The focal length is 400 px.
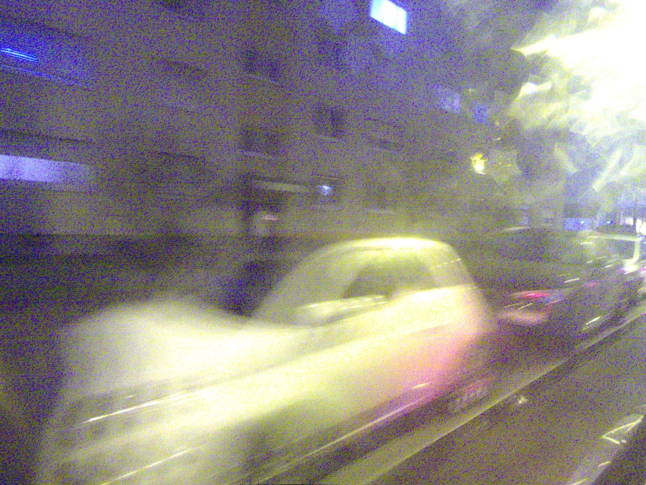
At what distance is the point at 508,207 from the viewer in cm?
2534

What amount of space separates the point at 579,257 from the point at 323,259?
17.6 feet

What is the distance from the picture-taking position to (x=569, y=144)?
107ft

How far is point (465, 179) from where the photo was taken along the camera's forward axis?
2322 centimetres

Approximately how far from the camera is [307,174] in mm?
15855

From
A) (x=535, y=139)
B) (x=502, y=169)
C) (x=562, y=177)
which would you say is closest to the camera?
(x=502, y=169)

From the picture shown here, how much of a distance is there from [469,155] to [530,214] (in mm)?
6330

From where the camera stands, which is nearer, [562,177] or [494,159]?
[494,159]

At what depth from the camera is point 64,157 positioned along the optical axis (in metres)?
10.4

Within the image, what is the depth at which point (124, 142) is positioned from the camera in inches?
443

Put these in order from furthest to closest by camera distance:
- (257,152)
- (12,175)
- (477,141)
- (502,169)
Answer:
(502,169) > (477,141) > (257,152) > (12,175)

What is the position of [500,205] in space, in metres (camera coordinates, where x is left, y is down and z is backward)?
(-10.93, -2.17, -25.70)

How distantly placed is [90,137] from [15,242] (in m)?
3.29

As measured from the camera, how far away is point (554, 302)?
16.9 ft

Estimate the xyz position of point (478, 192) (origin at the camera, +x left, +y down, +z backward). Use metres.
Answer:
(-9.03, -2.81, -24.21)

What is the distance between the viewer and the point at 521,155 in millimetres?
27497

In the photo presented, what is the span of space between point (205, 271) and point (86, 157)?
32.3 feet

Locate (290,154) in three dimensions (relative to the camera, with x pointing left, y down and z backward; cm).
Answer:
(129, -324, -1526)

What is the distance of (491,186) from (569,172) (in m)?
11.9

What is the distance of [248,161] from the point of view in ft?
47.2

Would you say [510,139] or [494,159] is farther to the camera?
[510,139]

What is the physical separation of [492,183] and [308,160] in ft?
46.9

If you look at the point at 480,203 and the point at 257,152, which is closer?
the point at 257,152
